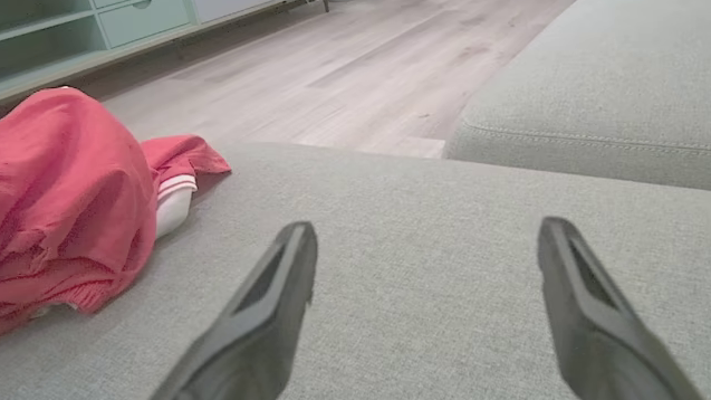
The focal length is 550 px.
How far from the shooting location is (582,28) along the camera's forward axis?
839 millimetres

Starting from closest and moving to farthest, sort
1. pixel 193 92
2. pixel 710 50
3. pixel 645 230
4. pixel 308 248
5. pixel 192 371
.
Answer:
pixel 192 371, pixel 308 248, pixel 645 230, pixel 710 50, pixel 193 92

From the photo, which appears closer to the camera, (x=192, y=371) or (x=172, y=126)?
(x=192, y=371)

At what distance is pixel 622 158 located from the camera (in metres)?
0.554

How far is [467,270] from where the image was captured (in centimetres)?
33.5

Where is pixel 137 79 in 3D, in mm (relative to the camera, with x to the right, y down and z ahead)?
(-942, -524, 2505)

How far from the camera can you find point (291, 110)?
1.832 m

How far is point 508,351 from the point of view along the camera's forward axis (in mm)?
271

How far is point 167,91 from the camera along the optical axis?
7.468 feet

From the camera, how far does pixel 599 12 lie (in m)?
0.907

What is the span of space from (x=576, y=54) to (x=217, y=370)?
0.756m

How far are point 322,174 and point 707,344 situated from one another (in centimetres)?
34.6

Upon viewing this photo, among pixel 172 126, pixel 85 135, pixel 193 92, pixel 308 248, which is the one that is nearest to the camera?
pixel 308 248

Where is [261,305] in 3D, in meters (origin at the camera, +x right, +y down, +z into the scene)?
(-0.015, 0.017, 0.089)

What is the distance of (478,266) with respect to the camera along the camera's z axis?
33.7 cm

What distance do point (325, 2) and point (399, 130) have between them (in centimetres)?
202.1

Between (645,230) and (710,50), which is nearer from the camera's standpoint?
(645,230)

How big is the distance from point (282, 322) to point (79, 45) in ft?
8.233

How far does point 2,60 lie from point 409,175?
214.8 cm

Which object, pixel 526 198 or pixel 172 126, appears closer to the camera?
pixel 526 198

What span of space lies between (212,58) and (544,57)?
7.099 feet

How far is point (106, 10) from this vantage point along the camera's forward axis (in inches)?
87.00

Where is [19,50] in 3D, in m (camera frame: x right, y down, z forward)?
(-1.237, -0.552, 2.151)
